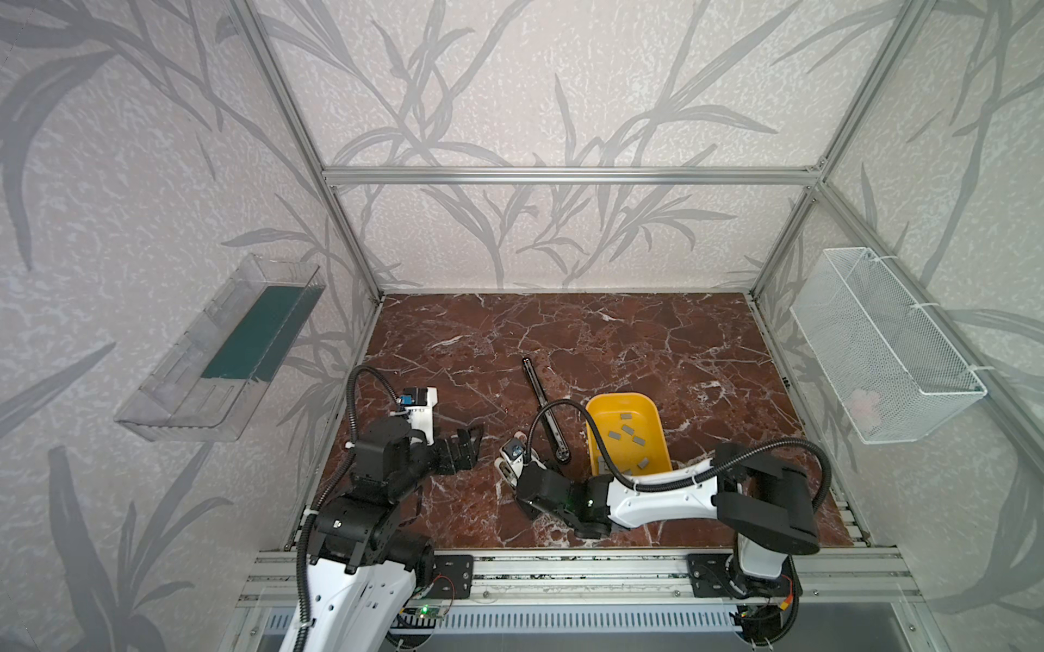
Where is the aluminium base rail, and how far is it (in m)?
(452, 572), 0.747 m
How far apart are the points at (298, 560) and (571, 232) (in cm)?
92.0
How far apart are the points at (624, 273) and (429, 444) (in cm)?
81.7
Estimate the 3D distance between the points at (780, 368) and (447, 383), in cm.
89.5
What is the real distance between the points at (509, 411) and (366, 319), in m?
0.577
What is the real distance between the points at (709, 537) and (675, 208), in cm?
78.6
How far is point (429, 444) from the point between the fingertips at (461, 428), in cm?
10.5
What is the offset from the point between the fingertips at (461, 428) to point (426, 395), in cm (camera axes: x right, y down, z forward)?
-3.7, -7.5, -8.6
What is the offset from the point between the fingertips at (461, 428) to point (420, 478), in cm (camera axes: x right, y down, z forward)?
-3.1, 3.9, -13.8
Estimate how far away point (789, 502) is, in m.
0.465
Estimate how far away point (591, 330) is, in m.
1.148
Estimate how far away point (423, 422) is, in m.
0.636
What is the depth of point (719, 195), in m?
1.040
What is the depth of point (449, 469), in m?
0.629
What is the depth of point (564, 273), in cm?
123.5
